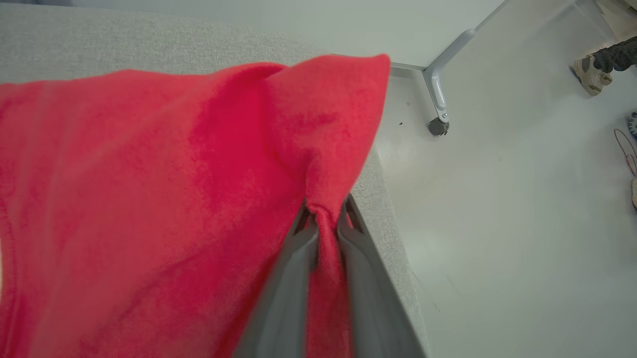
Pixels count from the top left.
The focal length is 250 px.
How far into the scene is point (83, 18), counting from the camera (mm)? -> 169 millimetres.
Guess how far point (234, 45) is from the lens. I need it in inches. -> 8.6 inches.
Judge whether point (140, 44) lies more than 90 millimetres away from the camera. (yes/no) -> Yes.
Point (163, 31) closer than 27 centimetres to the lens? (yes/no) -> Yes.
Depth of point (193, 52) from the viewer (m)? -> 0.193 metres.
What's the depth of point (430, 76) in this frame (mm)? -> 753 millimetres.
